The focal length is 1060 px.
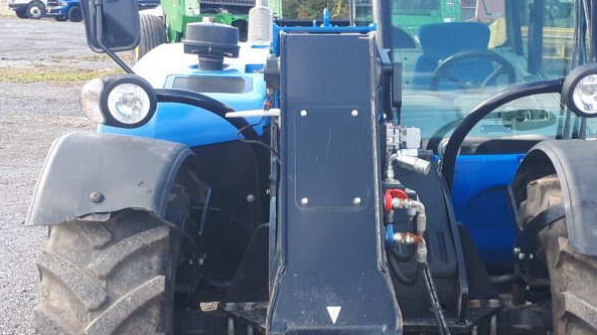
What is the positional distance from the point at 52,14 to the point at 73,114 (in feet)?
93.1

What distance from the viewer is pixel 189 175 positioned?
13.6ft

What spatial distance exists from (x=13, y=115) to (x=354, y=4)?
11123 mm

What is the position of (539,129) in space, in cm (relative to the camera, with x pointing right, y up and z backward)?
(111, 18, -486)

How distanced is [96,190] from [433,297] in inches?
46.1

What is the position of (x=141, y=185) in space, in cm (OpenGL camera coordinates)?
(-51, -6, -348)

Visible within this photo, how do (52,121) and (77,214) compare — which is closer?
(77,214)

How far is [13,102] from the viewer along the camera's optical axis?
1714 centimetres

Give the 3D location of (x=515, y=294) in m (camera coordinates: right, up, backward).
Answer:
(0.88, -0.51, -4.21)

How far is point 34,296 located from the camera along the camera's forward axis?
6.80 m

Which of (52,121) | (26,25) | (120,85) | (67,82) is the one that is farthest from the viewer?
(26,25)

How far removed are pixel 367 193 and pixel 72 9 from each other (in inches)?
1536

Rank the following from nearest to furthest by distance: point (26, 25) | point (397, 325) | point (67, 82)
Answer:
1. point (397, 325)
2. point (67, 82)
3. point (26, 25)

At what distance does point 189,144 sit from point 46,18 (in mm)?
39503

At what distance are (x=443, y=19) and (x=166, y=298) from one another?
7.22ft

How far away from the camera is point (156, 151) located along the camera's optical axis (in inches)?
144

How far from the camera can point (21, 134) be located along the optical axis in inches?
552

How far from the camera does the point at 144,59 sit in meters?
7.90

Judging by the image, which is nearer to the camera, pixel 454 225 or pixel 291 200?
pixel 291 200

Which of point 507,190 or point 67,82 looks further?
point 67,82

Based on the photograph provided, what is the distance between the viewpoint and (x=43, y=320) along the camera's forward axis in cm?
336

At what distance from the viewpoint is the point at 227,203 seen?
469 cm

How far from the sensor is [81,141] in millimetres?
3701
